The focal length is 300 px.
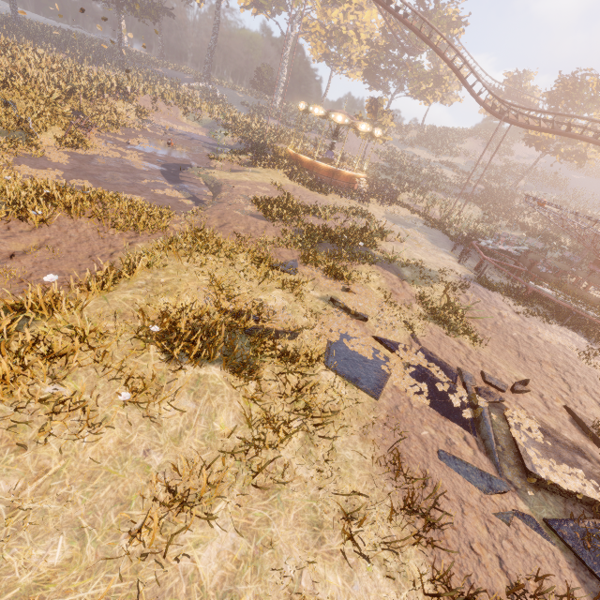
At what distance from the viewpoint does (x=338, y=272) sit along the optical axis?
388 inches

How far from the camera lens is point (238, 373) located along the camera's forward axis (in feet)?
17.3

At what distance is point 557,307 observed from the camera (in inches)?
534

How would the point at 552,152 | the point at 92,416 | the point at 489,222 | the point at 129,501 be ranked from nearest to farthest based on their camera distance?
the point at 129,501 → the point at 92,416 → the point at 489,222 → the point at 552,152

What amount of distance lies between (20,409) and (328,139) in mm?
52540

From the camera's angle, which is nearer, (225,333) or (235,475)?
(235,475)

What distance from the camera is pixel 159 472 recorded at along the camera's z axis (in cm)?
387

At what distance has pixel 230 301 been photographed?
22.3 feet

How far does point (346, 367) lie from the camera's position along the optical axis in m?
6.67

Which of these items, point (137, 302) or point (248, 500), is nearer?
point (248, 500)

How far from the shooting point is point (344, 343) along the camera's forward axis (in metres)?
7.44

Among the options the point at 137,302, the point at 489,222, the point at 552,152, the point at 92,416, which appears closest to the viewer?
the point at 92,416

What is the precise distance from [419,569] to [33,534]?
4470 mm

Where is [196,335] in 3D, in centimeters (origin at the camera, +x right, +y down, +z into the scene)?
(-185, 63, 536)

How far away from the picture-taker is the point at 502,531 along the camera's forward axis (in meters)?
4.61

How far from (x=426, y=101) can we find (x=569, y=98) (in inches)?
988

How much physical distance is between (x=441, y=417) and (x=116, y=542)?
5.80 metres

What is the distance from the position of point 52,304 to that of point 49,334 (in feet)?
2.21

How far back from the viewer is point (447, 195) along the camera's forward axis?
37031mm

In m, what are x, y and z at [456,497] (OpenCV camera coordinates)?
(2.53, 3.19, 4.86)

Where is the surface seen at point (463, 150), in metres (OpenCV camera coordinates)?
(31.61, -28.89, 57.97)

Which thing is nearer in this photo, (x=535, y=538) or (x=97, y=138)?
(x=535, y=538)

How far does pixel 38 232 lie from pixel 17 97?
14728mm
